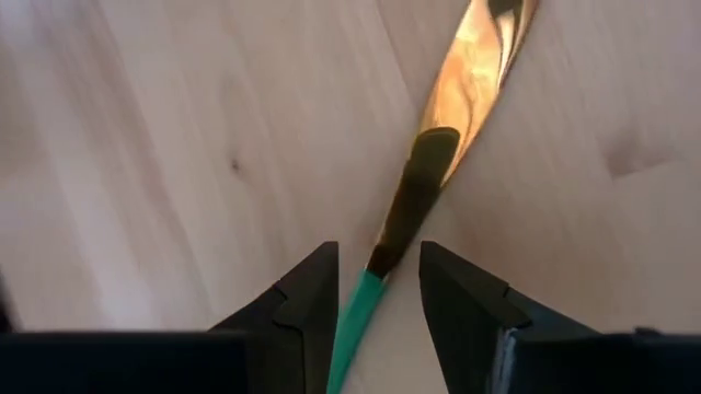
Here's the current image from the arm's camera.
the teal handle @ column 356, row 319 z-depth: 12.4cm.
point-to-point distance the teal handle @ column 356, row 319–the knife @ column 471, row 77: 8.8cm.
the knife @ column 471, row 77 camera depth: 10.8cm.
pixel column 292, row 175 depth estimate: 12.6cm.
